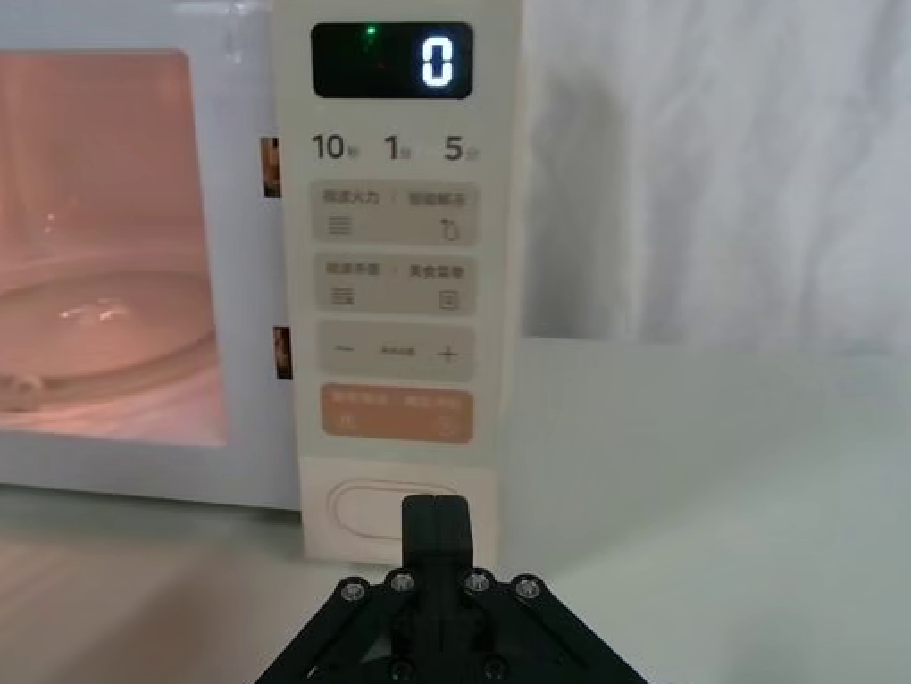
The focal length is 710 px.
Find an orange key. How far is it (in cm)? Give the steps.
Pixel: (401, 413)
Opposite edges: (321, 408), (472, 417)
Apparent size = √((472 - 321)² + (417 - 408)²) = 151 px
Actual size ≈ 5.9 cm
Distance = focal length · actual size / apparent size = 710 · 5.9 / 151 = 27.7 cm
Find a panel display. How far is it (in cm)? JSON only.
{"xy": [436, 59], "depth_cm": 22.8}
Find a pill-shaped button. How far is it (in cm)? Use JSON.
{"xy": [386, 509], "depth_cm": 29.1}
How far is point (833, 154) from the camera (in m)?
0.56
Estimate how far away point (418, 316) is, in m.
0.26
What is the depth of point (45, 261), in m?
0.55
